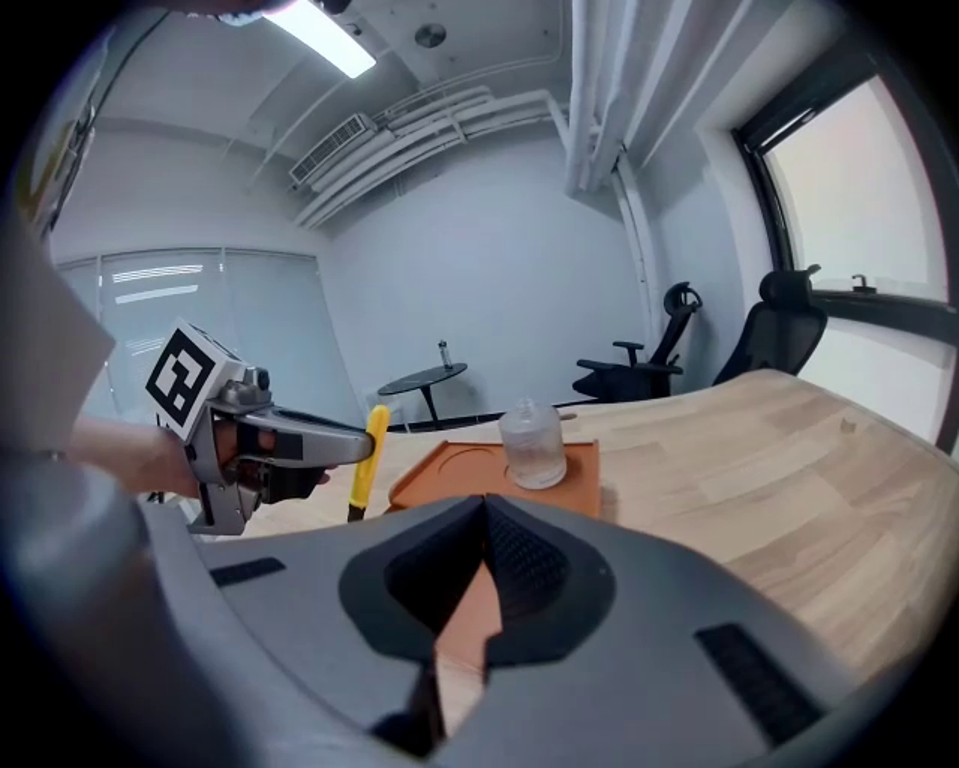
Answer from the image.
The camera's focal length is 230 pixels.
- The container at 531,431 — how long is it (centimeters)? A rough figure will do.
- Approximately 10 cm
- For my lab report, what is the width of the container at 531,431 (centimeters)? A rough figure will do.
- Approximately 6 cm
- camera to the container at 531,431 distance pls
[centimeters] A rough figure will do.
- Approximately 22 cm
